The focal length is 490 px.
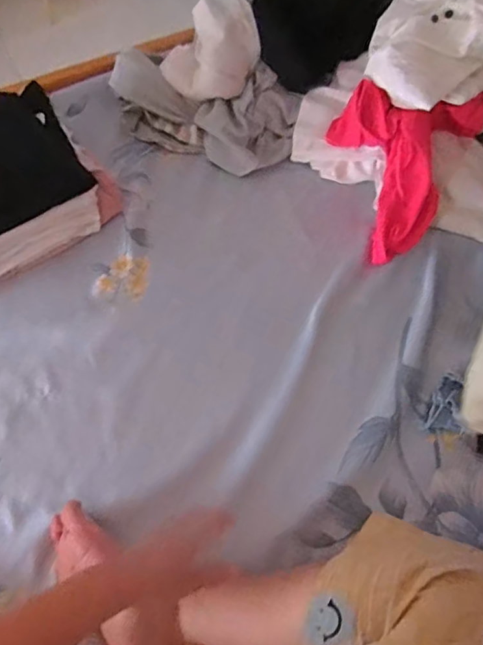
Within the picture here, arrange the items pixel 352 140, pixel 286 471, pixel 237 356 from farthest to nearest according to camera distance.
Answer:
1. pixel 352 140
2. pixel 237 356
3. pixel 286 471

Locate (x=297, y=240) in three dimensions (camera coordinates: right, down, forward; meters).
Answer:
(0.085, -0.126, 0.774)

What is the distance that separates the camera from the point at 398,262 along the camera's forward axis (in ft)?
2.541

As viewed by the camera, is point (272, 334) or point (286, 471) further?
point (272, 334)

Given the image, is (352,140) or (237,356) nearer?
(237,356)

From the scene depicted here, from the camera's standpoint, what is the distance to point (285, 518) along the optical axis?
607 millimetres

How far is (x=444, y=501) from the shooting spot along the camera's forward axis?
2.055ft

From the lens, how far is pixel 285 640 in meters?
0.490

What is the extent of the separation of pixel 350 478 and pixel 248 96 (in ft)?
2.068

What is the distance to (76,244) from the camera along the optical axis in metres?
0.757

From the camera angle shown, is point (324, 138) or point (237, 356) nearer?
point (237, 356)

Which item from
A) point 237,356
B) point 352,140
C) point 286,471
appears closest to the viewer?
point 286,471

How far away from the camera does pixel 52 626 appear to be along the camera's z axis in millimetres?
353

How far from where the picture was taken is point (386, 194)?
766 mm

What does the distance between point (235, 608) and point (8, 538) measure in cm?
29.8

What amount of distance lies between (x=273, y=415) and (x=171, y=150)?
0.495 meters

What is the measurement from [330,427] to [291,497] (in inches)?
4.19

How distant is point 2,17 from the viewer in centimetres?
162.4

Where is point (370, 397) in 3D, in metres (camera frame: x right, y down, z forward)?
(0.177, 0.105, 0.675)

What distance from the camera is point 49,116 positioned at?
0.734 m

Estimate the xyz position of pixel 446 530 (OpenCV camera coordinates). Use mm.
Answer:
(258, 261, 608)

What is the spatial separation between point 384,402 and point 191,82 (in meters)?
0.615

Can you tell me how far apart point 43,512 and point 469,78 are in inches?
33.73
